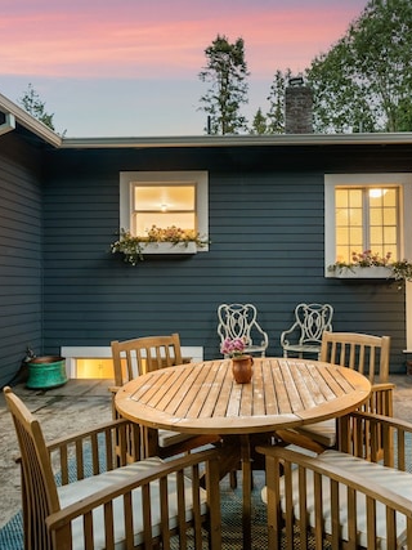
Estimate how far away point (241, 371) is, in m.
1.955
